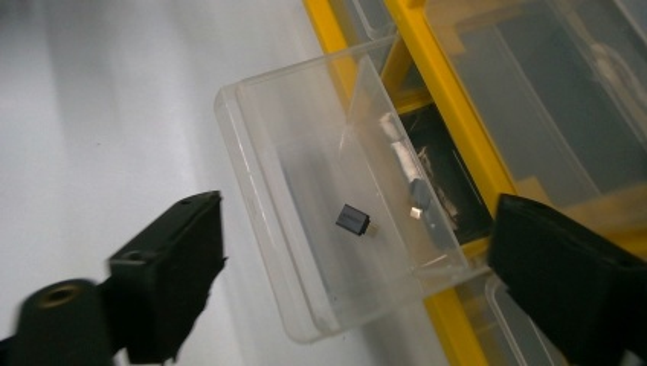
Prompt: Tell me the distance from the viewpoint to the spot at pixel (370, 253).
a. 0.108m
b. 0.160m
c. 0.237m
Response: c

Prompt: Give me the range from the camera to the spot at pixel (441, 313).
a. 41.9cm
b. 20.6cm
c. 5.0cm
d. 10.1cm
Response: b

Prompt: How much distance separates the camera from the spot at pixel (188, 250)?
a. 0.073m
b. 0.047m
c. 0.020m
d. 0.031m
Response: a

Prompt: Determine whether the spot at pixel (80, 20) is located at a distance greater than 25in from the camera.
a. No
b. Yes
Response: a

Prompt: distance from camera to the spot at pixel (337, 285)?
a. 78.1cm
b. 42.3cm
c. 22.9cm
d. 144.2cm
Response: c

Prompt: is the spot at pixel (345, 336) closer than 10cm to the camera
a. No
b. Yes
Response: a

